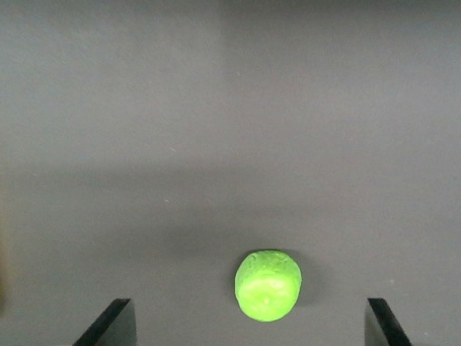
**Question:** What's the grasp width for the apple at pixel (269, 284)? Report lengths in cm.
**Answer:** 7.4 cm.

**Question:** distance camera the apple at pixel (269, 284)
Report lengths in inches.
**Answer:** 16.5 in.

